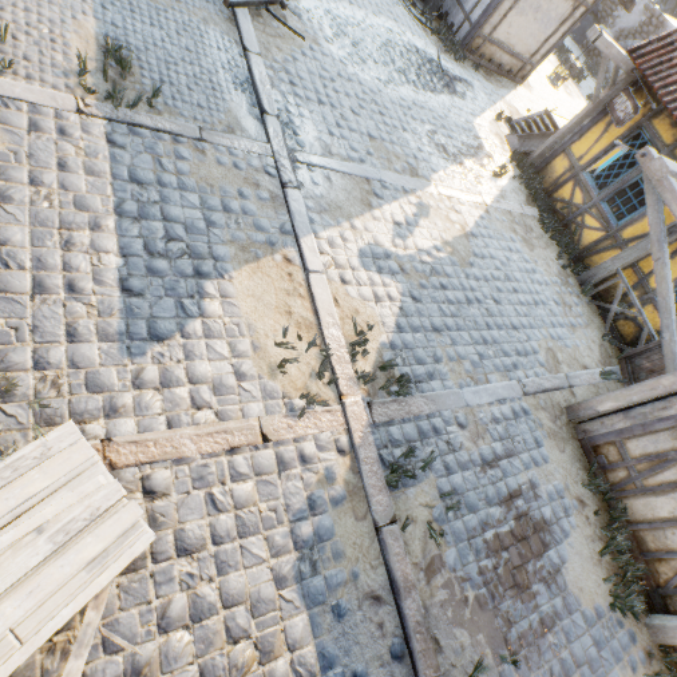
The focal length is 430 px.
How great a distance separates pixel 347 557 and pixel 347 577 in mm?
176

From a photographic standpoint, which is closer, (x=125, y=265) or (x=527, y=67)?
(x=125, y=265)

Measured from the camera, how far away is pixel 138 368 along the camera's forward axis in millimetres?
4067

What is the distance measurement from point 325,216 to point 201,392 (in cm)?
337

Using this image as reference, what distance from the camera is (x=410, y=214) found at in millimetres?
7520

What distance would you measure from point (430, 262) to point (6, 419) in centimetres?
598

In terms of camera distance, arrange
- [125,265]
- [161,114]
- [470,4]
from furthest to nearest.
[470,4]
[161,114]
[125,265]

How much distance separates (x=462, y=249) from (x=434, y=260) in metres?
0.94

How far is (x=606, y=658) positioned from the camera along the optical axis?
17.9ft

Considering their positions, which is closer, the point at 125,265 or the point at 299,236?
the point at 125,265

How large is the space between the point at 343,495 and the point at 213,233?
11.2 feet

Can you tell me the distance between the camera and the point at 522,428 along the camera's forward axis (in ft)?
21.6

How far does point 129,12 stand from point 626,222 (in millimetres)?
9918

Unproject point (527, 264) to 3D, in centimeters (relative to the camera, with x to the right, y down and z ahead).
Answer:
(394, -155, 894)

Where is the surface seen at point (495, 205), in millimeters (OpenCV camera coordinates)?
(3423, -2903, 9341)

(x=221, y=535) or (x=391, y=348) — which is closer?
(x=221, y=535)

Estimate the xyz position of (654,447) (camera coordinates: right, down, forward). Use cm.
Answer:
(462, 159, 629)

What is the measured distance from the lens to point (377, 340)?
5824 millimetres

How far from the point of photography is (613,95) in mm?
9302

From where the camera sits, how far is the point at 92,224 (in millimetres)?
4456

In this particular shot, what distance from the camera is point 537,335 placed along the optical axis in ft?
26.1

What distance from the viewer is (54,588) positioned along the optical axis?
3.00 metres

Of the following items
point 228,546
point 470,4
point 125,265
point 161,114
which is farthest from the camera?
point 470,4
